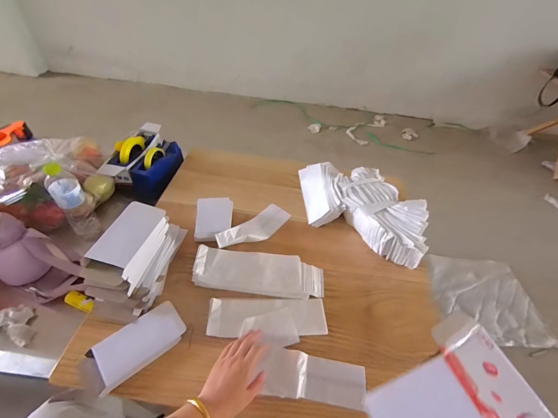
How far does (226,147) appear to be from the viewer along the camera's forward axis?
4.856 feet

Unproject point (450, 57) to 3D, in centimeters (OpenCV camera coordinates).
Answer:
(129.9, -114.5, 210.4)

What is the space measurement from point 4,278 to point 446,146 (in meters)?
2.553

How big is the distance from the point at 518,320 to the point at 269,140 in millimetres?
1559

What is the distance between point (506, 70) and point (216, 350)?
2668mm

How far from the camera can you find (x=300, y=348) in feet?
1.859

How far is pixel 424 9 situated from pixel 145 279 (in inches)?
100.02

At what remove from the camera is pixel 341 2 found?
2.352 m

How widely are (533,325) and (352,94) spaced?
2.023 m

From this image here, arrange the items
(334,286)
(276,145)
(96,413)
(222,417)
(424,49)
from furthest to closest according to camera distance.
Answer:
1. (424,49)
2. (276,145)
3. (334,286)
4. (96,413)
5. (222,417)

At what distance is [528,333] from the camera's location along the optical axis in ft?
3.740

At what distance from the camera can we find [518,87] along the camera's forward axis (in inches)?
81.47

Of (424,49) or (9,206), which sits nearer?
(9,206)

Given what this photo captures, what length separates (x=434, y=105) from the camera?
234.5 centimetres

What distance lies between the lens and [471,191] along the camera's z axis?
185.0 cm

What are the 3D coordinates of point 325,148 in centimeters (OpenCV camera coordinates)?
(33.2, -42.9, 198.0)

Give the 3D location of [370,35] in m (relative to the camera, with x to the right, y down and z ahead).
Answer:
(0.729, -1.389, 2.221)

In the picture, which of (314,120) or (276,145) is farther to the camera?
(314,120)

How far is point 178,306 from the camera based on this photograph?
60.8 centimetres

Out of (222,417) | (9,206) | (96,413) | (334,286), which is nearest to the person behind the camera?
(222,417)

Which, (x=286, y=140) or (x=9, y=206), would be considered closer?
(x=9, y=206)

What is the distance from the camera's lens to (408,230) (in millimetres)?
712

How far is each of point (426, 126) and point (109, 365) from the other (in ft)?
8.453
